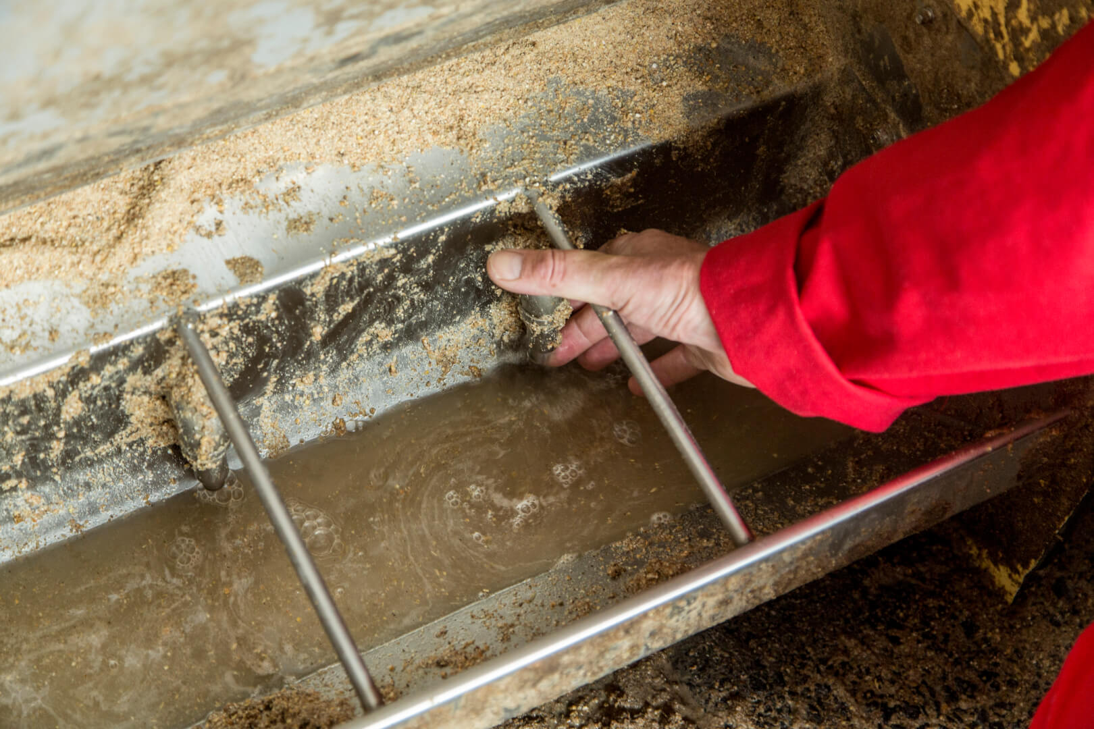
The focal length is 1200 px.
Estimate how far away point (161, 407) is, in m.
0.738
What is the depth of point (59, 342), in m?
0.670
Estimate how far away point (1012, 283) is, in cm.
59.2
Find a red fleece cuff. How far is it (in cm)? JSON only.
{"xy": [783, 328], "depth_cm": 64.9}
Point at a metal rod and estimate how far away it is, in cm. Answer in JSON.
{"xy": [280, 518], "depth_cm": 64.1}
